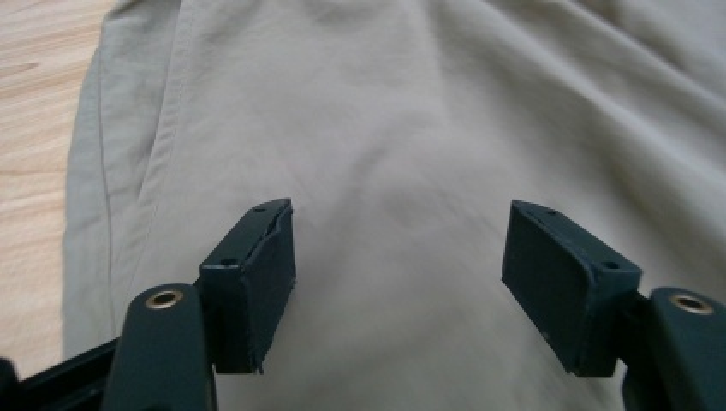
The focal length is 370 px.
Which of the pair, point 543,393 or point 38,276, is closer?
point 543,393

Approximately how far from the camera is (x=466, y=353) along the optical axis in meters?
0.10

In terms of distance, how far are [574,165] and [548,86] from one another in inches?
1.61

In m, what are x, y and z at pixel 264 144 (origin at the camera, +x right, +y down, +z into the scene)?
(-0.037, -0.023, 0.139)

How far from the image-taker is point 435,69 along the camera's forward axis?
166 mm

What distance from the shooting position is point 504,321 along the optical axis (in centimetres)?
9.8

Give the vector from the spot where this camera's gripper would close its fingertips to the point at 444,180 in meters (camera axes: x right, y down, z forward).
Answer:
(0.018, -0.016, 0.012)

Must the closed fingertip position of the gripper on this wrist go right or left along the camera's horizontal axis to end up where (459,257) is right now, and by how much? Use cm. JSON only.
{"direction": "right", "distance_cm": 1.9}

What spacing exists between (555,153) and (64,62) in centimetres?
22.1

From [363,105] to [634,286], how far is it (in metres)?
0.11

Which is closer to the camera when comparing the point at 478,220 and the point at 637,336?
the point at 637,336

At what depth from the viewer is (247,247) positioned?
0.07 metres

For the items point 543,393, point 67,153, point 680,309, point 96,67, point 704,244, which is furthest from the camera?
point 96,67

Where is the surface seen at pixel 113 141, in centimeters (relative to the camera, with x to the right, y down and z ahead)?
(-10.2, -2.6, 15.1)

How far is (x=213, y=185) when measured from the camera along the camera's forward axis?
12.4cm

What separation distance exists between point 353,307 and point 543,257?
4.8cm

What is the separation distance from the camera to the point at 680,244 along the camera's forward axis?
0.382 ft

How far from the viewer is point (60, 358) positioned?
11.0 centimetres

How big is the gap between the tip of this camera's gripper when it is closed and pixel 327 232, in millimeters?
20

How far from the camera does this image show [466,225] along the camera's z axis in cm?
11.6

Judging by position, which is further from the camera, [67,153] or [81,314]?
[67,153]

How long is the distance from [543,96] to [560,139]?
2.3 cm

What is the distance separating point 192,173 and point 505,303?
107 millimetres

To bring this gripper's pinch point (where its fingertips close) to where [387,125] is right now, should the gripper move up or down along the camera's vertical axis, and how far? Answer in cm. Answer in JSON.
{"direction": "up", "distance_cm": 3.8}

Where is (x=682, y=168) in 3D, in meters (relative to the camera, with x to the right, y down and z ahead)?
(0.112, -0.013, 0.130)

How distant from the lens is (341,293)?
0.10m

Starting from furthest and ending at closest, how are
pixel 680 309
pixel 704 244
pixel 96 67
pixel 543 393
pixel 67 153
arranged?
pixel 96 67
pixel 67 153
pixel 704 244
pixel 543 393
pixel 680 309
